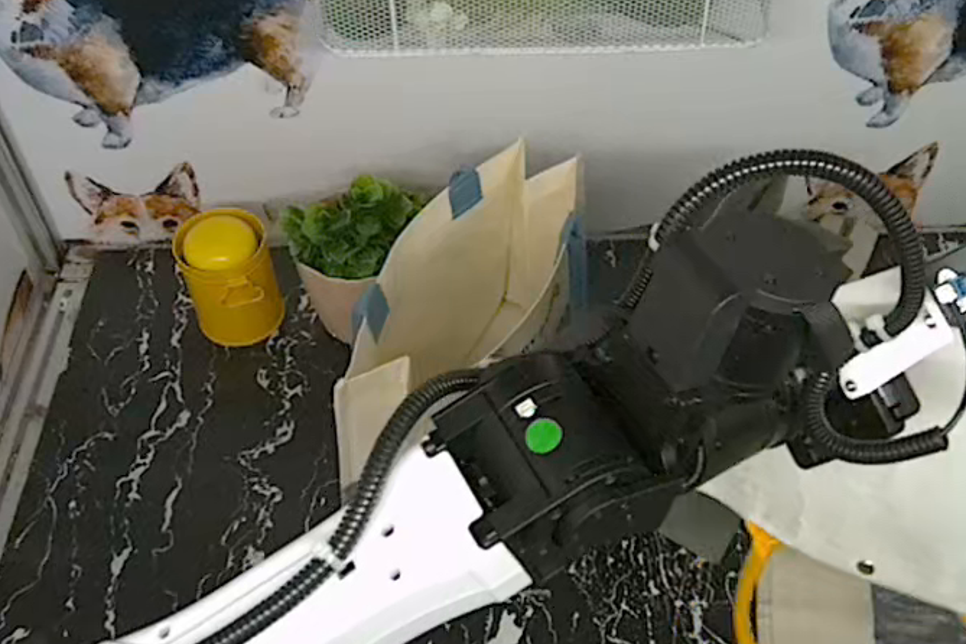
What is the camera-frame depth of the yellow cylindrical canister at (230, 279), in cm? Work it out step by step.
Real size ≈ 15.0 cm
Opposite edges: (214, 210), (246, 348)
Apparent size = √((246 − 214)² + (348 − 210)²) = 142 px
Focal length ≈ 1080 px
Distance = focal length × real size ÷ apparent size = 1080 × 15.0 ÷ 142 = 114.1 cm
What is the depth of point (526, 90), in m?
1.124
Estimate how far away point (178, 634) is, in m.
0.432
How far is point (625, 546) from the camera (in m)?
0.996
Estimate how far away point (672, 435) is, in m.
0.437
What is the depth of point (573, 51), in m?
0.937
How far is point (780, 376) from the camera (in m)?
0.438
